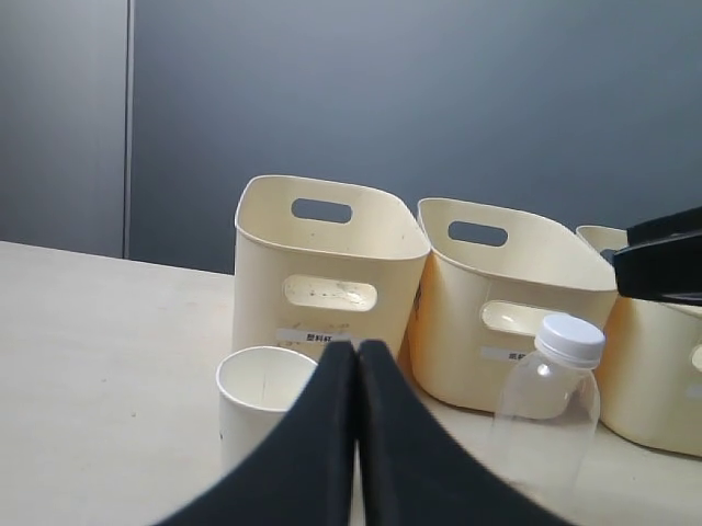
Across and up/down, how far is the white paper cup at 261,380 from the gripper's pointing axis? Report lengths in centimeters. left by 6.3cm, then down by 15.3cm
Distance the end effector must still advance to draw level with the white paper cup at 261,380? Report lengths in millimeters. approximately 218mm
